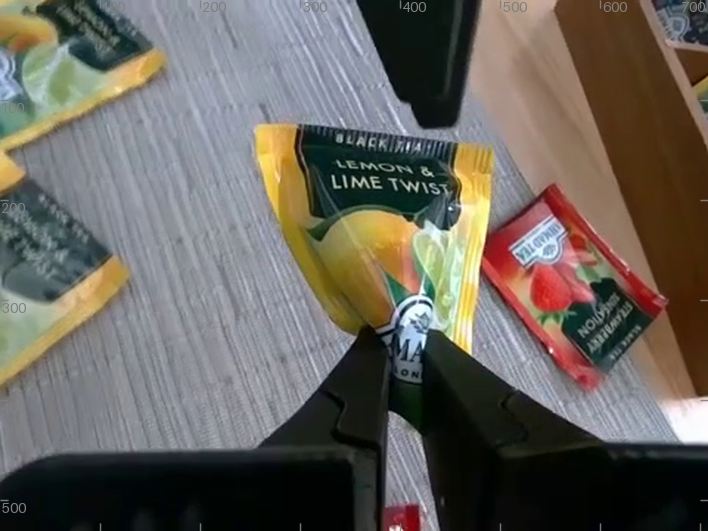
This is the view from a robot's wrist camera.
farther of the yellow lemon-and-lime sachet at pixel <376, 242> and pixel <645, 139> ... Pixel <645, 139>.
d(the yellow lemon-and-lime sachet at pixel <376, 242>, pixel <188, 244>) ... 0.097 m.
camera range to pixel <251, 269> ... 0.175 m.
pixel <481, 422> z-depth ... 0.063 m.
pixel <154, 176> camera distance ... 0.180 m.
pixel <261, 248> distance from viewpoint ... 0.180 m.
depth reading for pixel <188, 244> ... 0.173 m.
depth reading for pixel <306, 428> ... 0.062 m.
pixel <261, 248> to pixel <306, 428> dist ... 0.124 m.
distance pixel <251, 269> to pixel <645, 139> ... 0.199 m.
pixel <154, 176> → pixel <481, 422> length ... 0.159 m.
